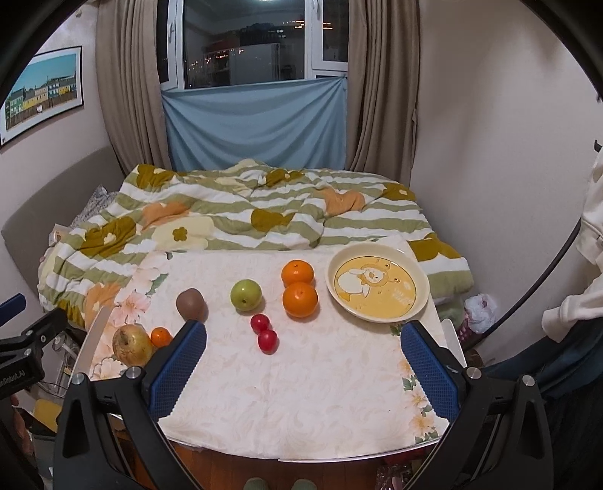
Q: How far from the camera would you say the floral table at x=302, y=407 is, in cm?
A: 26.7
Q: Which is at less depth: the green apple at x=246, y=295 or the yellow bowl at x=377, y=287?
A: green apple
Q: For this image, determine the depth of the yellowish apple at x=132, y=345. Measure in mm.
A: 266
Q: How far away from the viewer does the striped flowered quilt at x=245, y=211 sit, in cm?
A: 92.0
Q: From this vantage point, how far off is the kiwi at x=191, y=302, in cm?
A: 35.8
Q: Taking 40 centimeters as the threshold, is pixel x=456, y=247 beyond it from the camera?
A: yes
